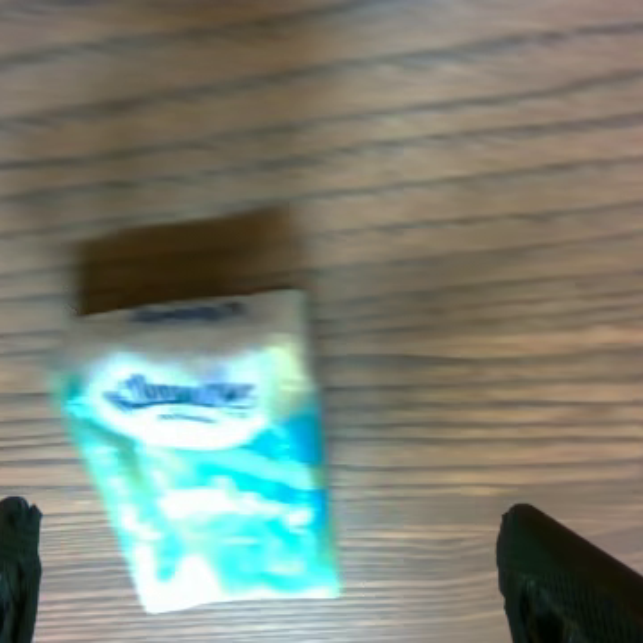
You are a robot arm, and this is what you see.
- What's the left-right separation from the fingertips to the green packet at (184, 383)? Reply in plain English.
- Laterally, the green packet lies away from the gripper tips by 1.9 centimeters to the left.
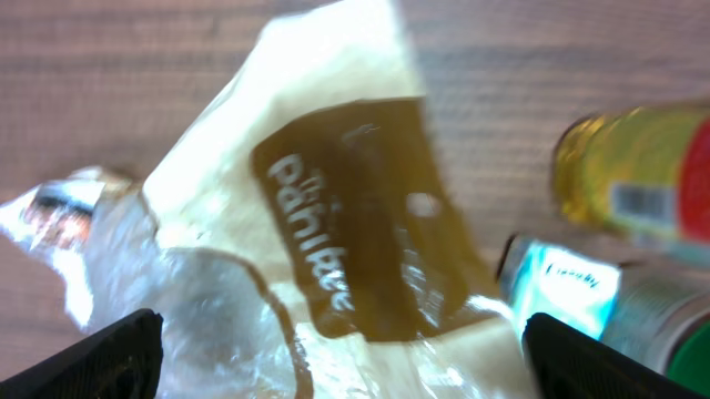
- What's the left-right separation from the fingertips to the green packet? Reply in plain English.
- Laterally, the green packet lies away from the gripper tips by 10.5 centimeters to the right.
